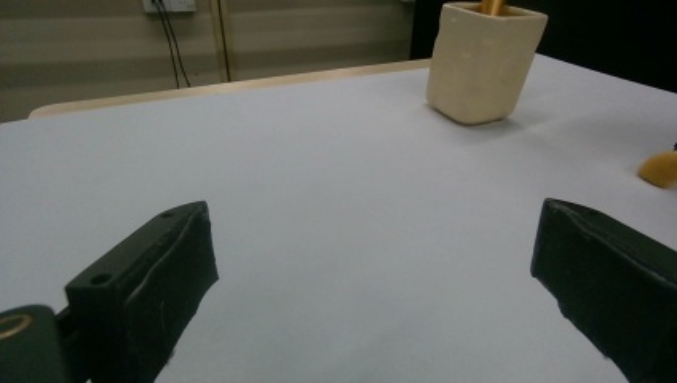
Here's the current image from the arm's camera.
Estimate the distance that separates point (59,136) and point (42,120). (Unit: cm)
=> My estimate is 4.6 centimetres.
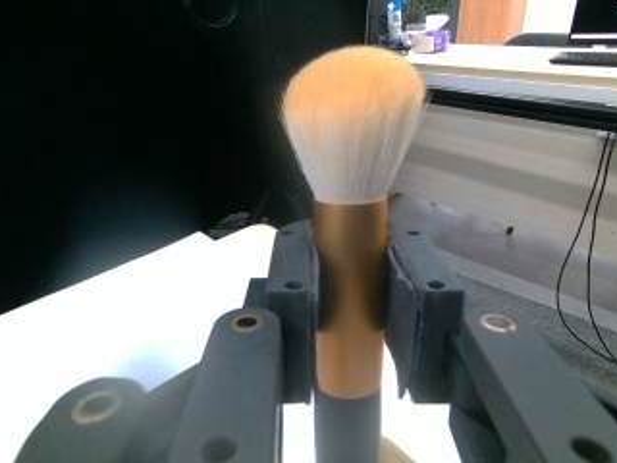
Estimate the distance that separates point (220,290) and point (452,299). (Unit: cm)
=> My estimate is 41.6 centimetres.
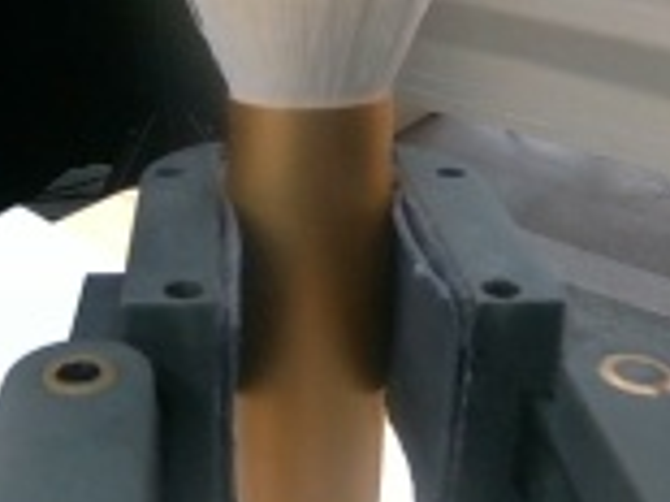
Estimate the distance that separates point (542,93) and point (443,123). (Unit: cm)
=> My estimate is 63.5 centimetres.
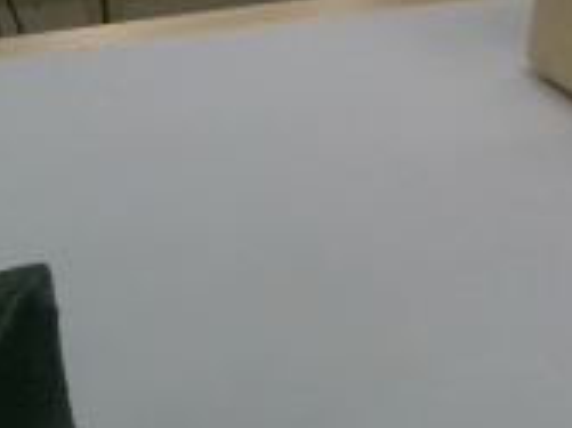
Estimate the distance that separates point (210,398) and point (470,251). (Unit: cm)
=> My estimate is 11.5 centimetres.
